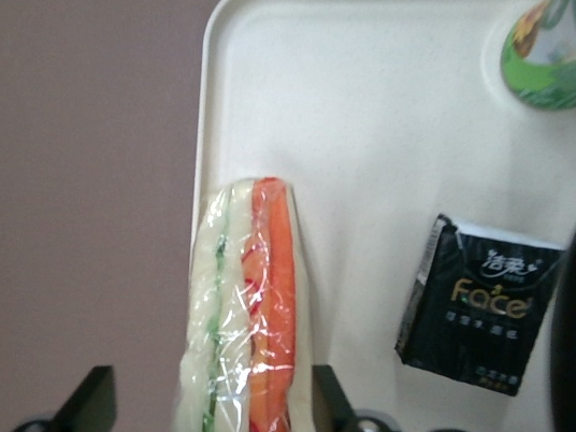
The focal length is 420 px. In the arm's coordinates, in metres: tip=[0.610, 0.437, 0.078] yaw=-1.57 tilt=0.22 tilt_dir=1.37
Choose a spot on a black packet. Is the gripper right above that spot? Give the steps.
Black packet: at (485, 284)
Where the gripper would land: (229, 355)
Gap right in the picture: about 0.109 m
Gap up in the picture: about 0.026 m
Picture right, in the arm's axes = (cos(yaw), sin(yaw)) = (cos(-1.57), sin(-1.57)) = (0.001, -1.000)
Picture up, in the arm's axes = (-sin(yaw), cos(yaw)) = (1.000, 0.001)
Move = gap right * picture right + gap up * picture up = 0.109 * (0.001, -1.000) + 0.026 * (1.000, 0.001) = (0.026, -0.109) m
Target = tip + move = (0.610, 0.437) + (0.026, -0.109) = (0.636, 0.328) m
Distance to move = sqrt(0.026^2 + (-0.109)^2) = 0.112 m
Lined up (within 0.02 m)? 0.112 >= 0.02, so no
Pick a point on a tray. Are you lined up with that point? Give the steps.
Tray: at (353, 88)
Where the gripper would land: (229, 355)
Gap right in the picture: about 0.053 m
Gap up in the picture: about 0.122 m
Picture right, in the arm's axes = (cos(yaw), sin(yaw)) = (cos(-1.57), sin(-1.57)) = (0.001, -1.000)
Picture up, in the arm's axes = (-sin(yaw), cos(yaw)) = (1.000, 0.001)
Move = gap right * picture right + gap up * picture up = 0.053 * (0.001, -1.000) + 0.122 * (1.000, 0.001) = (0.122, -0.053) m
Target = tip + move = (0.610, 0.437) + (0.122, -0.053) = (0.732, 0.384) m
Distance to move = sqrt(0.122^2 + (-0.053)^2) = 0.133 m
Lined up (within 0.02 m)? 0.133 >= 0.02, so no
